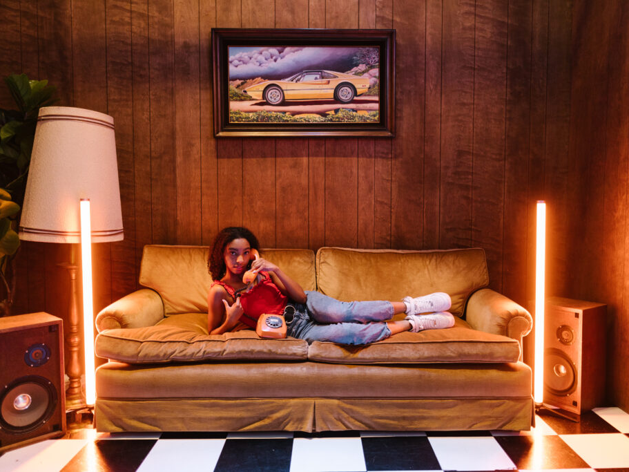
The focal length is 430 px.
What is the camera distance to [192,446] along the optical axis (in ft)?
6.57

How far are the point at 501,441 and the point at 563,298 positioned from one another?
3.54 feet

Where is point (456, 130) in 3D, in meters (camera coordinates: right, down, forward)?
(1.02, -0.76, 3.08)

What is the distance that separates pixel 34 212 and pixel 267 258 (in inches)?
51.8

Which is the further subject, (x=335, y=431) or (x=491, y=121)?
(x=491, y=121)

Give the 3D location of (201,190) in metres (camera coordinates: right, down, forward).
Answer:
(-0.82, -0.33, 3.09)

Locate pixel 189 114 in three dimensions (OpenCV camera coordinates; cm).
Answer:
(-89, -87, 305)

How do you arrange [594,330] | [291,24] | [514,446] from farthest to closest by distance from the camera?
1. [291,24]
2. [594,330]
3. [514,446]

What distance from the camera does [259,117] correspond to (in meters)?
3.04

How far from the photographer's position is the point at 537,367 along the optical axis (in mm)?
2237

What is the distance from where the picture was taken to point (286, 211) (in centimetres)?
311

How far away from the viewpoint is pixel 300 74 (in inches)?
119

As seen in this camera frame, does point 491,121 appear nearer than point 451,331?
No

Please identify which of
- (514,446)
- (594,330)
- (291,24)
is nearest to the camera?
(514,446)

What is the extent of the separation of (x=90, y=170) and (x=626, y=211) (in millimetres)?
3011

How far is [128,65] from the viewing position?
3.02 metres

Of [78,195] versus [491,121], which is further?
[491,121]

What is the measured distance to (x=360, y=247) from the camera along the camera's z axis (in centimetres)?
314

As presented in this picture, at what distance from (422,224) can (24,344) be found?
2491 mm

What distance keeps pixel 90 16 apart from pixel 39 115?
1.07 m

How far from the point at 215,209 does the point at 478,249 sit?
6.05ft

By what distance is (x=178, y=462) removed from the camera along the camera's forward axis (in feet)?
6.13

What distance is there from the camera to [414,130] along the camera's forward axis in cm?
308
